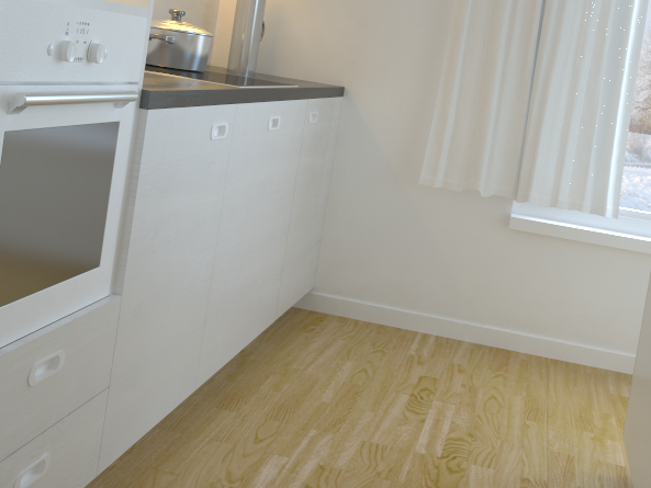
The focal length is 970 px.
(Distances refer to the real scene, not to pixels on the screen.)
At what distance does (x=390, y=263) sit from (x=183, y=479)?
175cm

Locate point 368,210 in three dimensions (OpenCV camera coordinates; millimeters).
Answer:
(178, -141, 4045)

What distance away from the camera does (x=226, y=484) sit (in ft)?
8.22

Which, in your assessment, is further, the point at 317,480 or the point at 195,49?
the point at 195,49

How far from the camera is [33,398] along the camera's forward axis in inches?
72.9

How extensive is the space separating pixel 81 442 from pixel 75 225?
0.49 m

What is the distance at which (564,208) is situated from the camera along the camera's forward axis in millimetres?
3741

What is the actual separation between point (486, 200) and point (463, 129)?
31 centimetres

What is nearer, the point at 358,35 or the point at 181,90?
the point at 181,90

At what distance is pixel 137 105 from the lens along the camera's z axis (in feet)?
6.77

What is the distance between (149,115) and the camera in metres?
2.09

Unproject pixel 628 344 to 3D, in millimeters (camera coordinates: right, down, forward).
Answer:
(1207, 401, 3895)

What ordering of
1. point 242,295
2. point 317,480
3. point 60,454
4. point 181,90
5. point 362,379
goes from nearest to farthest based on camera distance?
point 60,454
point 181,90
point 317,480
point 242,295
point 362,379

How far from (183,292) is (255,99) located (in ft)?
2.03

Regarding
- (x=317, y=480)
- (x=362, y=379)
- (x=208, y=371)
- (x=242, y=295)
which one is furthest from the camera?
(x=362, y=379)

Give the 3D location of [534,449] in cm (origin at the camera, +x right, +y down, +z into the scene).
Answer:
(63, 61, 300)

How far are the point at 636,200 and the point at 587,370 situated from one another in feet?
2.31

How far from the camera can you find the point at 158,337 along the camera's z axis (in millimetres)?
2428

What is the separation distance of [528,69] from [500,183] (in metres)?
0.46

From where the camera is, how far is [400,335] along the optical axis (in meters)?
3.99

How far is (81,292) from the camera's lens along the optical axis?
2.00 m

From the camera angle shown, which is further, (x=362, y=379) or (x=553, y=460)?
(x=362, y=379)

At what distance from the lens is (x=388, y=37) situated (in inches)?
154
